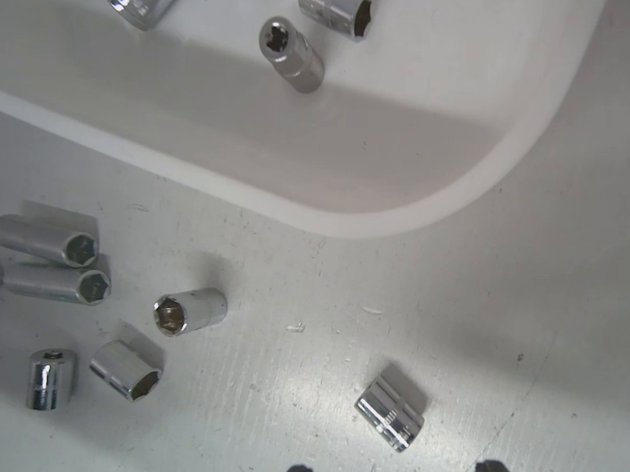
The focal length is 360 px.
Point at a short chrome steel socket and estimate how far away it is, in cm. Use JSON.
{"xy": [389, 415], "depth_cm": 15.1}
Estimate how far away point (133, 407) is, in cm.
18.3
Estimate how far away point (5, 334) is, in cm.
19.8
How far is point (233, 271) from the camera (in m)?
0.165
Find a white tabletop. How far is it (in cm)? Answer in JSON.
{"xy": [607, 326], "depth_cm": 13.3}
